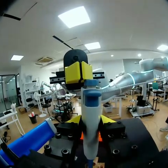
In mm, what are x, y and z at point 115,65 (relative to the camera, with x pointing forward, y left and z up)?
(4719, -2170, 1301)

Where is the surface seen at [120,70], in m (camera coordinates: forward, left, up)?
(4.625, -2.523, 0.935)

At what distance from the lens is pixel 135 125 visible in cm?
44.0

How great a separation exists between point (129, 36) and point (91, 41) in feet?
4.665

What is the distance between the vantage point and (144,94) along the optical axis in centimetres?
174.4

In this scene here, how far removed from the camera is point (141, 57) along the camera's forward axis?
3.730m

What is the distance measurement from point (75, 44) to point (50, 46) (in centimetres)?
99.5

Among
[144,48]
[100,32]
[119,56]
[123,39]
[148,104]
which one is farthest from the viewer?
[119,56]

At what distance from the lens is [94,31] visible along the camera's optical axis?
1.858 meters

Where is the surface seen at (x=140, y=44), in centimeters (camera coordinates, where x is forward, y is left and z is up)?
(221.1, -239.6, 180.9)

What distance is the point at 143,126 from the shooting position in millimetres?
387

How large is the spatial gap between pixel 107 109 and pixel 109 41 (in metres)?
2.576

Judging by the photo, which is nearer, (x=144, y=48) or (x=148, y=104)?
(x=148, y=104)

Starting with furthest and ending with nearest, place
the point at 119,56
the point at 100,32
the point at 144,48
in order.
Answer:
the point at 119,56, the point at 144,48, the point at 100,32

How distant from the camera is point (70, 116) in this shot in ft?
7.729

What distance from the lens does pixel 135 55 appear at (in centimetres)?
348.7

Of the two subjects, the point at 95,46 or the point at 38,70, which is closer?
the point at 95,46

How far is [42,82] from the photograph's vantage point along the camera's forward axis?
2437 millimetres

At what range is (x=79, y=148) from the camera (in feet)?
1.084

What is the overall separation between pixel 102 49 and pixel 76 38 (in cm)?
157.4

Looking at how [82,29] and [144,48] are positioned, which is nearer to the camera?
[82,29]

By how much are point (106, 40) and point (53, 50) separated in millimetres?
2163

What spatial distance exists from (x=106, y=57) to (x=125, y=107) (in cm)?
314.2
